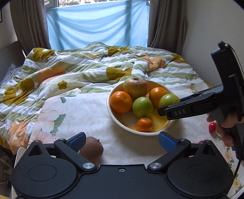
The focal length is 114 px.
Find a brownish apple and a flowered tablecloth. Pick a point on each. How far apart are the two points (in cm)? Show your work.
Brownish apple: at (135, 88), depth ≈ 28.4 cm
Flowered tablecloth: at (79, 113), depth ≈ 30.1 cm
Difference across the image ≈ 16.7 cm
Depth difference = 30.1 - 28.4 = 1.7 cm
Straight-line distance = √(difference across the image² + depth difference²) = √(16.7² + 1.7²) = 16.8 cm
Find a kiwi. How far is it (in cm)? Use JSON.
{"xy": [91, 150], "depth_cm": 19.7}
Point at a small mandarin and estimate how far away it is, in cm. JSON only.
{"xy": [144, 125], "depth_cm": 23.7}
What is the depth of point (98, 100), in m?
0.33
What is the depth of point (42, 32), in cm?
87.0
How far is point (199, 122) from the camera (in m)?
0.28
